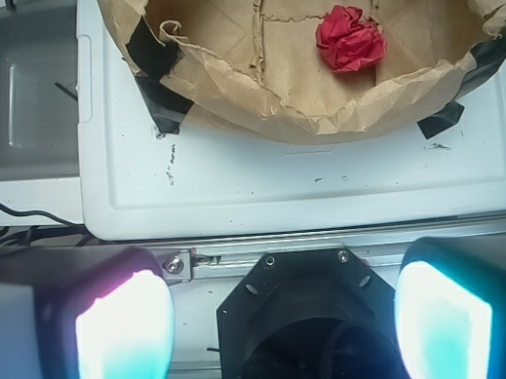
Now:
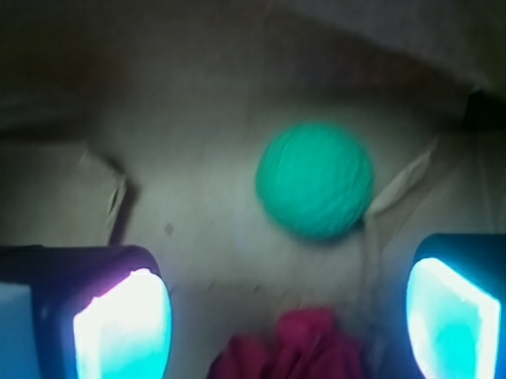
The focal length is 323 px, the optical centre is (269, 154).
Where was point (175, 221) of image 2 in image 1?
out of view
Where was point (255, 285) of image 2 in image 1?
[325, 15]
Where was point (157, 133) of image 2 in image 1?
out of view
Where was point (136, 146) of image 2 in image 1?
out of view
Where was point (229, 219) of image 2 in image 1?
out of view
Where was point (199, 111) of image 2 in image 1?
out of view
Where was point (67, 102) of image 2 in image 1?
out of view
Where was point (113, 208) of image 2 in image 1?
out of view
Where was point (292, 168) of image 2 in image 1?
out of view
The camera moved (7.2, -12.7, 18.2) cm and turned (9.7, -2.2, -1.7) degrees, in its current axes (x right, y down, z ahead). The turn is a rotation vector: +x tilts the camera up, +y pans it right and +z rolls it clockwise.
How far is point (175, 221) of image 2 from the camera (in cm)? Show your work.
Same point in image 1: out of view, so can't triangulate
Depth ≈ 13.3 cm
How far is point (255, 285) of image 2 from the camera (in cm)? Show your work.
Same point in image 1: (325, 15)
Lens distortion: small
With the camera's turn undone = (325, 15) rotated by (-9.7, 2.2, 1.7) degrees = (338, 77)
Shift in y = 77 − 285 = -208 px
Pixels from centre = 77 − 154 = -77 px
Depth = (focal length × move down − pixels from centre × move ahead) / shift = (323 × (-12.7) − (-77) × 18.2) / (-208) = (-4102.1 − (-1401.4)) / (-208) = -2700.7 / (-208) = 13.0 cm
